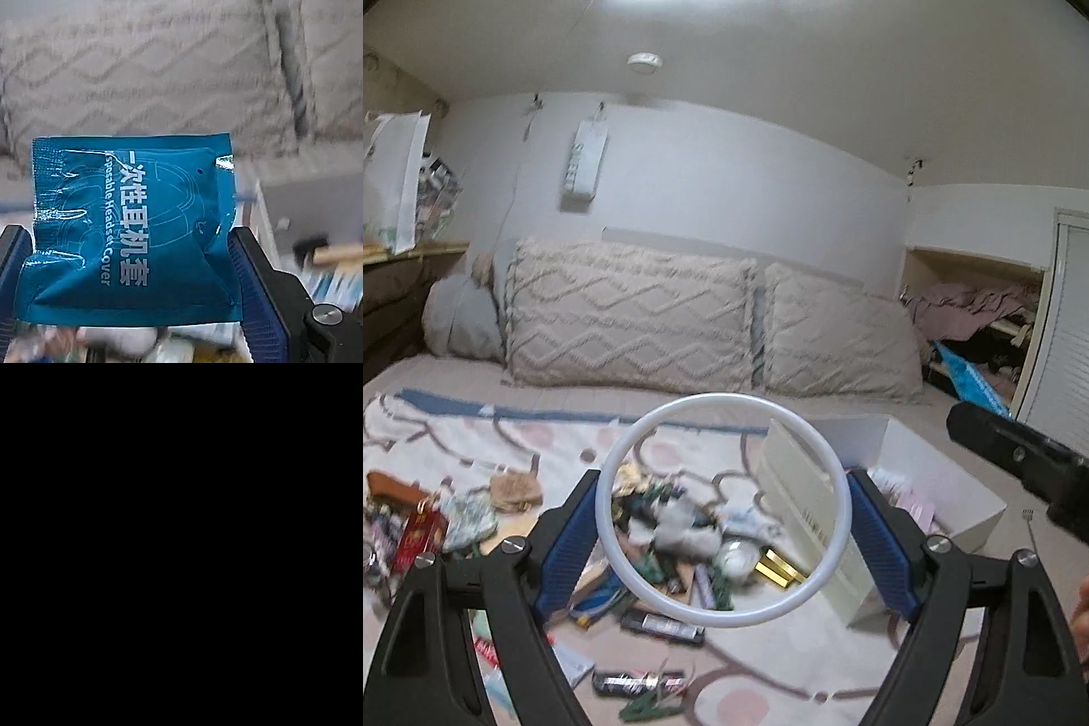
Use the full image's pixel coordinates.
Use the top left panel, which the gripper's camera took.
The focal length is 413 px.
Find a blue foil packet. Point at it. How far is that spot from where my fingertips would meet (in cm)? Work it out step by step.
Where the fingertips would meet: pixel (133, 243), depth: about 12.9 cm
Blue foil packet: pixel (132, 232), depth: about 10.9 cm
Forward = object depth - fingertip depth = 10.9 - 12.9 = -2.0 cm
Right of the fingertips: about 0.0 cm
Down from the fingertips: about -0.9 cm
Distance = sqrt(forward^2 + right^2 + down^2) = sqrt((-2.0)^2 + 0.0^2 + (-0.9)^2) = 2.2 cm
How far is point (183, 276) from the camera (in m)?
0.105
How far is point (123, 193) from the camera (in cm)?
11.6
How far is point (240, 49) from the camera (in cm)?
86.0
